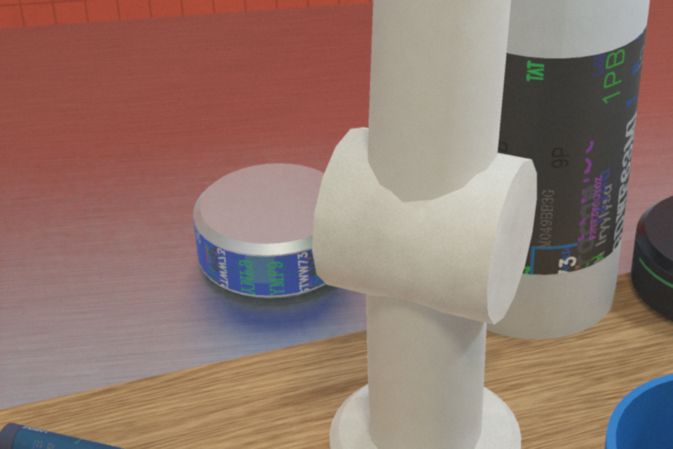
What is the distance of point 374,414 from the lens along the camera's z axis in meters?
0.512

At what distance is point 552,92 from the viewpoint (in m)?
0.549

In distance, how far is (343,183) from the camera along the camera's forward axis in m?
0.451

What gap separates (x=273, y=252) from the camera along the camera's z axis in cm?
64.2

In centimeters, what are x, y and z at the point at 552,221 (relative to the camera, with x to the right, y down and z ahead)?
(10.0, -0.1, 58.7)

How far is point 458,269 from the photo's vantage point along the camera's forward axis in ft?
1.435

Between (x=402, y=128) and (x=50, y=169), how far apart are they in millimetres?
396

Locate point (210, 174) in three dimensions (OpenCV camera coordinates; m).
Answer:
(-0.076, -0.030, 0.764)

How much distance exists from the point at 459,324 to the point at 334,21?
499mm

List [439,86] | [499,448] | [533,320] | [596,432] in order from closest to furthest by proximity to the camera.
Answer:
[439,86] < [499,448] < [596,432] < [533,320]

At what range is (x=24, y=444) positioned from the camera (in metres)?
0.560

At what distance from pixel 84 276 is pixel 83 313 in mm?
33

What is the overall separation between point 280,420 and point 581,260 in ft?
0.530

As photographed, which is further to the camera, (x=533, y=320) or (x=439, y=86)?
(x=533, y=320)

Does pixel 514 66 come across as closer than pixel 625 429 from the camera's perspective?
No

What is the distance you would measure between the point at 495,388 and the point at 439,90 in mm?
220

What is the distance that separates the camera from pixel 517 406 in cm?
58.9

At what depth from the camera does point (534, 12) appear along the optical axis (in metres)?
0.529

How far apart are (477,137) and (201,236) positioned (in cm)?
25.8

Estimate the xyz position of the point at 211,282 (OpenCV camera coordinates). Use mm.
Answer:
(-67, 31, 676)

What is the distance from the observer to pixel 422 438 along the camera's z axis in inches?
19.72

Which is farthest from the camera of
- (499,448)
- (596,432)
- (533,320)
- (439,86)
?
(533,320)
